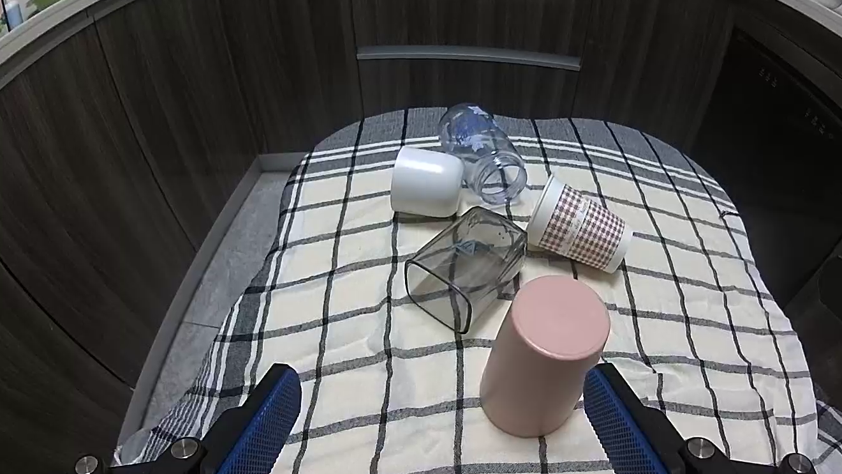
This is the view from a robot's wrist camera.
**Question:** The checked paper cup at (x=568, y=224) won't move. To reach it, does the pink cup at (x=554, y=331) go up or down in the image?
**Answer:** up

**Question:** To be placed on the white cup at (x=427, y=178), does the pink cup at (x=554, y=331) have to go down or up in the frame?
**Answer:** up

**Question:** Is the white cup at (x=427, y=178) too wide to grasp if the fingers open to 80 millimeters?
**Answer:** no

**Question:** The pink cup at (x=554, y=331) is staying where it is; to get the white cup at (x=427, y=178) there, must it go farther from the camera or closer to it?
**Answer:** closer

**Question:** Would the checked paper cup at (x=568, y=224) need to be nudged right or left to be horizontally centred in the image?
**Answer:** left

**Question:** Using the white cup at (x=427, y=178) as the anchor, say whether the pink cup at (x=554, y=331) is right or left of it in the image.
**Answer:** right

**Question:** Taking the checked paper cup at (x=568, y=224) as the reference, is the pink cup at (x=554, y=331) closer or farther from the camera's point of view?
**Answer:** closer

